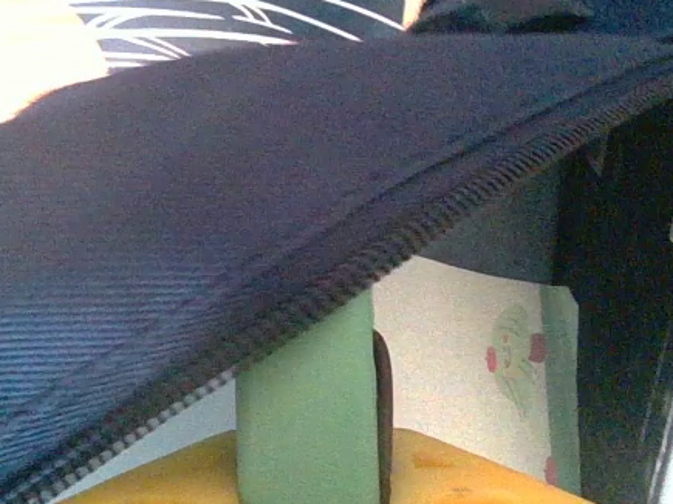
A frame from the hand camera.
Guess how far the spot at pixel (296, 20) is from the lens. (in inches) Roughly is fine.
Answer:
15 inches
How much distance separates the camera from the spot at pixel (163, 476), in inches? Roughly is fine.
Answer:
3 inches
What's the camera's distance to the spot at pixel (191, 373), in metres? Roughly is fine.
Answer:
0.06 metres
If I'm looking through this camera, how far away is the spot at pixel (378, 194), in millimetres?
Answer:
74 millimetres
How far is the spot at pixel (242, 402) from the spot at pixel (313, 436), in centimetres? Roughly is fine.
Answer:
1 centimetre
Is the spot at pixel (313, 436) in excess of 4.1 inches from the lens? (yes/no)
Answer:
no
